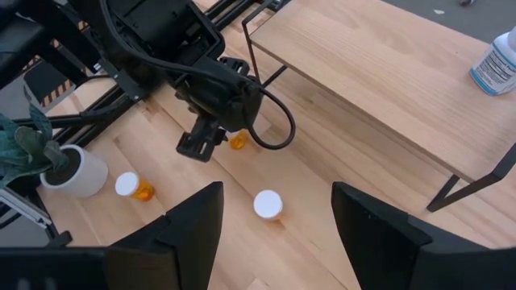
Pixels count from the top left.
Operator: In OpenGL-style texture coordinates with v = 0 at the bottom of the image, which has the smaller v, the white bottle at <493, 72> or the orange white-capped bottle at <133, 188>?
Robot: the orange white-capped bottle
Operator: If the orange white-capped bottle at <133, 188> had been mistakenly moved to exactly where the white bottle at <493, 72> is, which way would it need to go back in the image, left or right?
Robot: left
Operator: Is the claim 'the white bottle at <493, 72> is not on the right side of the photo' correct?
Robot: no
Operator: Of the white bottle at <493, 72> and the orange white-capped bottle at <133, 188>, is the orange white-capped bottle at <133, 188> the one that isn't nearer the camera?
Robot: yes
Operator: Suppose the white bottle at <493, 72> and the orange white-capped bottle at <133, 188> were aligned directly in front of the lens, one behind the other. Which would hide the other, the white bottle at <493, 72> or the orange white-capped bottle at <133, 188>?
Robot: the white bottle
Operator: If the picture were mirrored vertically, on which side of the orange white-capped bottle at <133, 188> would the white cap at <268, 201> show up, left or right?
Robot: right
